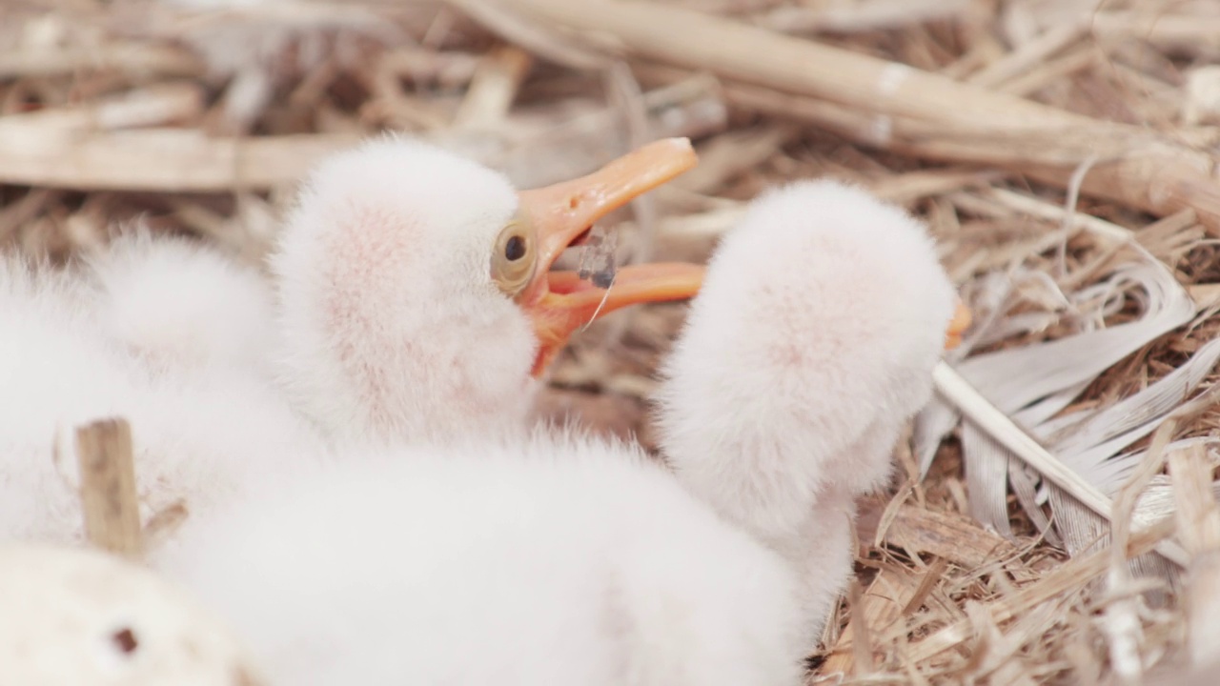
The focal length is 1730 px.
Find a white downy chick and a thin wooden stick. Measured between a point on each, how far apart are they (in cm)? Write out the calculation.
White downy chick: at (496, 573), depth ~ 24.5 cm
Thin wooden stick: at (109, 487), depth ~ 23.5 cm
Offset across the image ~ 5.4 cm
Depth offset = 24.5 - 23.5 = 1.0 cm
Straight-line distance = sqrt(offset across the image**2 + depth offset**2) = sqrt(5.4**2 + 1.0**2) = 5.5 cm
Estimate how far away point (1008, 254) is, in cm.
34.2
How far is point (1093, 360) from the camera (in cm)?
30.8
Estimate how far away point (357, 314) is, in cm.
28.7
